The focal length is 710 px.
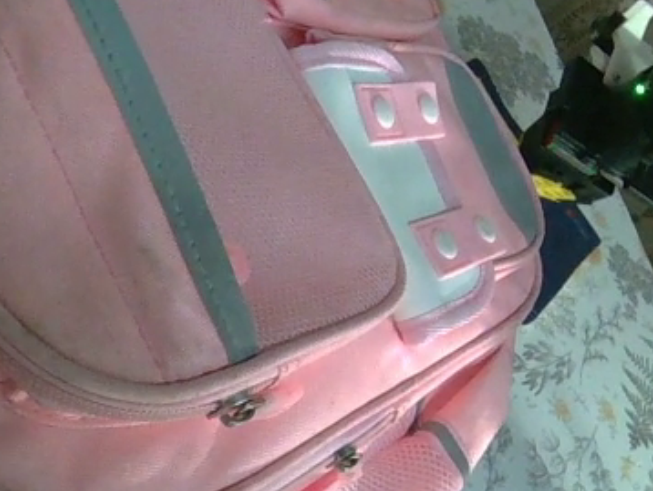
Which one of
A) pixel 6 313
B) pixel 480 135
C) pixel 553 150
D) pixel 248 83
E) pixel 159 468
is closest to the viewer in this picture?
pixel 6 313

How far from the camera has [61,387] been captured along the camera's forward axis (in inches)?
5.78

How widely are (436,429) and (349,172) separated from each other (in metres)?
0.16

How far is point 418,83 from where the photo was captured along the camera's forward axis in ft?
1.06

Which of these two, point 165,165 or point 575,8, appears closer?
point 165,165

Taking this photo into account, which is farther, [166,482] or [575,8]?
[575,8]

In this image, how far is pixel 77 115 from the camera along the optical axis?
0.17 meters

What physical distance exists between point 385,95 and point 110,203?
161mm

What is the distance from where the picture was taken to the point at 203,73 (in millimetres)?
219

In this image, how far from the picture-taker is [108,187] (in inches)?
6.62

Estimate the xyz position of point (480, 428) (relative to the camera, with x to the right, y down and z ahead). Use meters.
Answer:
(0.079, 0.093, 0.362)

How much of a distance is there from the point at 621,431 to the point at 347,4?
1.333ft

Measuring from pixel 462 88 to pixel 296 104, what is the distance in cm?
14.7

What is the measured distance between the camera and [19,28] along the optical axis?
6.73 inches

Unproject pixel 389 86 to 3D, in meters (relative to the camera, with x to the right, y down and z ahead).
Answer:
(0.025, -0.065, 0.304)

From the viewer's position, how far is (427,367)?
0.921ft

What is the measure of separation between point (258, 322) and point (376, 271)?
2.17 inches

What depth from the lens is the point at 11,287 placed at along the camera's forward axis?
149 millimetres

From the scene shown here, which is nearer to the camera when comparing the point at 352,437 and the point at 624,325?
the point at 352,437

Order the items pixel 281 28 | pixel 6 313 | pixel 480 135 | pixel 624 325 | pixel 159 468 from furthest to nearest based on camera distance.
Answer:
pixel 624 325
pixel 480 135
pixel 281 28
pixel 159 468
pixel 6 313

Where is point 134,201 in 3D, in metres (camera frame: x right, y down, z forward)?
(-0.046, -0.010, 0.170)

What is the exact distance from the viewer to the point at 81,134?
0.17m

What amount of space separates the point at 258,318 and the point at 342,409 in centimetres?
6.5
